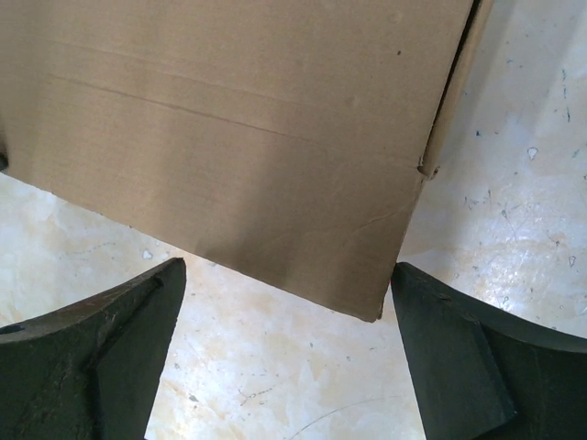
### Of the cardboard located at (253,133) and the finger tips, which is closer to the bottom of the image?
the finger tips

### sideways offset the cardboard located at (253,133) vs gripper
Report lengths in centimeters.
1.3 cm left

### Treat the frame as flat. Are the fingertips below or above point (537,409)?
above

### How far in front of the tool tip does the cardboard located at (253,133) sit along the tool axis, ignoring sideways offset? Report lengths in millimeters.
42 mm

